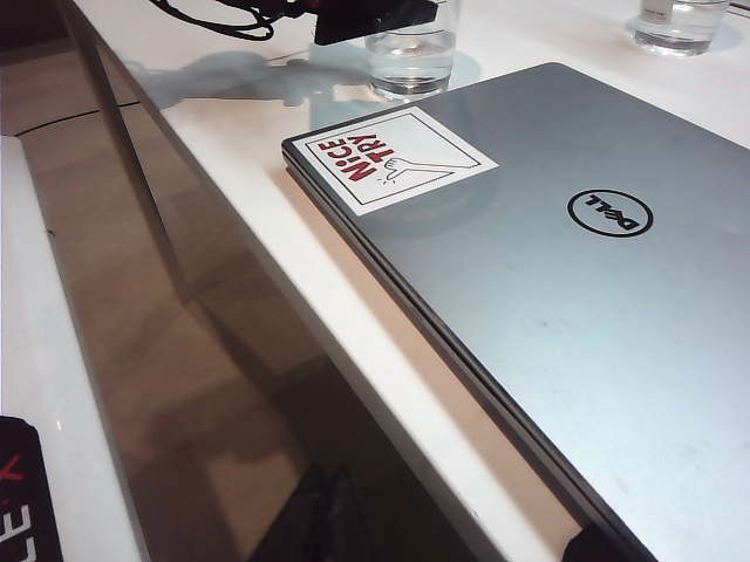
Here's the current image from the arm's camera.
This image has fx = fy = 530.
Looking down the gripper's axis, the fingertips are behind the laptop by 17.5 centimeters.
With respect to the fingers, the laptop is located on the right.
